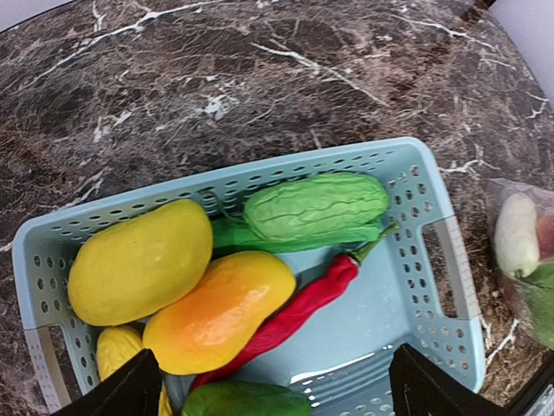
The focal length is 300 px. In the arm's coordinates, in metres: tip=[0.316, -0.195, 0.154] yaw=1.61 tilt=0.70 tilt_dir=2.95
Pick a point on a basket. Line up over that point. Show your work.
Basket: at (338, 359)
Where the gripper would land: (248, 328)
Offset right in the picture ≈ 0.082 m
Offset up in the picture ≈ -0.039 m
Picture right, in the arm's axes = (cos(yaw), sin(yaw)) = (cos(1.61), sin(1.61)) = (-0.039, 0.999)
Picture up, in the arm's axes = (-sin(yaw), cos(yaw)) = (-0.999, -0.039)
Move = offset right × picture right + offset up × picture up = 0.082 × (-0.039, 0.999) + (-0.039) × (-0.999, -0.039) = (0.036, 0.083) m
Target = tip + move = (0.316, -0.195) + (0.036, 0.083) = (0.352, -0.112) m
Distance to move = √(0.036² + 0.083²) = 0.090 m
Lined up already (within 0.02 m)? 0.090 ≥ 0.02, so no
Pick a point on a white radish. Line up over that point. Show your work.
White radish: at (516, 242)
Where the gripper would land: (248, 328)
Offset right in the picture ≈ 0.275 m
Offset up in the picture ≈ 0.050 m
Picture right, in the arm's axes = (cos(yaw), sin(yaw)) = (cos(1.61), sin(1.61)) = (-0.039, 0.999)
Picture up, in the arm's axes = (-sin(yaw), cos(yaw)) = (-0.999, -0.039)
Move = offset right × picture right + offset up × picture up = 0.275 × (-0.039, 0.999) + 0.050 × (-0.999, -0.039) = (-0.061, 0.273) m
Target = tip + move = (0.316, -0.195) + (-0.061, 0.273) = (0.255, 0.078) m
Distance to move = √((-0.061)² + 0.273²) = 0.280 m
Lined up already (within 0.02 m)? 0.280 ≥ 0.02, so no
